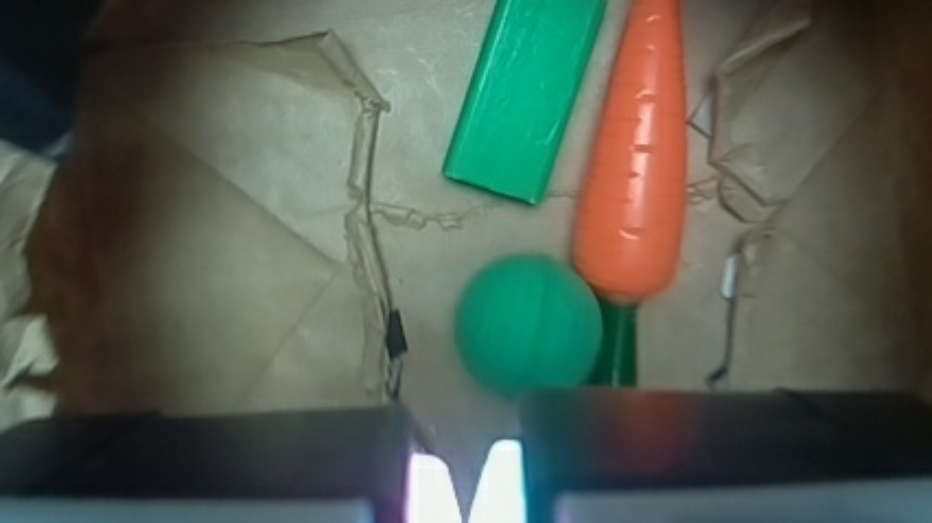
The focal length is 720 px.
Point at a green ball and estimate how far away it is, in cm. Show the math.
Position in the image: (526, 314)
Edge pixels: (457, 334), (597, 313)
Apparent size = √((597 − 457)² + (334 − 313)²) = 142 px
Real size ≈ 3.8 cm
Distance = focal length × real size / apparent size = 720 × 3.8 / 142 = 19.3 cm
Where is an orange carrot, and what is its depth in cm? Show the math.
Position in the image: (628, 237)
Edge pixels: (599, 123), (686, 132)
Apparent size = √((686 − 599)² + (132 − 123)²) = 87 px
Real size ≈ 2.4 cm
Distance = focal length × real size / apparent size = 720 × 2.4 / 87 = 19.9 cm
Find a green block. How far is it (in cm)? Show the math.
Position in the image: (545, 22)
Edge pixels: (476, 70), (573, 102)
Apparent size = √((573 − 476)² + (102 − 70)²) = 102 px
Real size ≈ 2.8 cm
Distance = focal length × real size / apparent size = 720 × 2.8 / 102 = 19.8 cm
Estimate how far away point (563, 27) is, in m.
0.20
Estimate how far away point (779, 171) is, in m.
0.21
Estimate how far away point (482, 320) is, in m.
0.20
